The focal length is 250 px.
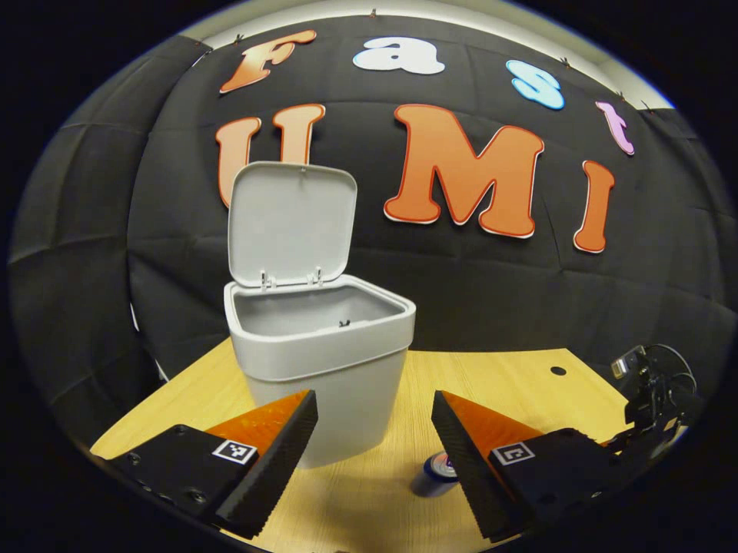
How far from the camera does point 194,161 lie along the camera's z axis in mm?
490

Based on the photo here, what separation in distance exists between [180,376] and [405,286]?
637 mm

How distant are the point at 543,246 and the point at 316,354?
0.604 meters

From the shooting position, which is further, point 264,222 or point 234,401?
point 234,401

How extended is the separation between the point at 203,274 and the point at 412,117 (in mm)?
712

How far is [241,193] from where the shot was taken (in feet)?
1.002

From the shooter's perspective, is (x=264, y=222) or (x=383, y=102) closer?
(x=264, y=222)

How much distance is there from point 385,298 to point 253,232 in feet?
0.742

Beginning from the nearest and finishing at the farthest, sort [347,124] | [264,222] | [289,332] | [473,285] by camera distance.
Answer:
[264,222] → [289,332] → [347,124] → [473,285]

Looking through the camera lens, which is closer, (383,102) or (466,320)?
(383,102)

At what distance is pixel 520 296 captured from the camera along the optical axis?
0.571 metres

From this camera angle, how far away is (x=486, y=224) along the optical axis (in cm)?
50.4

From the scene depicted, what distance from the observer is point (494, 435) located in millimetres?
76

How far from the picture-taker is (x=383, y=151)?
0.473 metres

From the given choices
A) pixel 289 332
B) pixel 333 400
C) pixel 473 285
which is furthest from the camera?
pixel 473 285

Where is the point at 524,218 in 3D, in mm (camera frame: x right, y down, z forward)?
(371, -161, 489)

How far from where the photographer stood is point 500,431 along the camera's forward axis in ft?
0.258

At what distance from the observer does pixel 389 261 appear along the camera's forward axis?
1.847 feet

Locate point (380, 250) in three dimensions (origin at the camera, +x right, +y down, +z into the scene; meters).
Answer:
(0.025, -0.068, 0.553)

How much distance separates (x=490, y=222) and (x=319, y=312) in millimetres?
429

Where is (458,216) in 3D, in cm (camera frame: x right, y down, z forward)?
(19.7, -15.1, 50.4)

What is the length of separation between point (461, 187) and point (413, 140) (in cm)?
15.9

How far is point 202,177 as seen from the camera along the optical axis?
20.05 inches
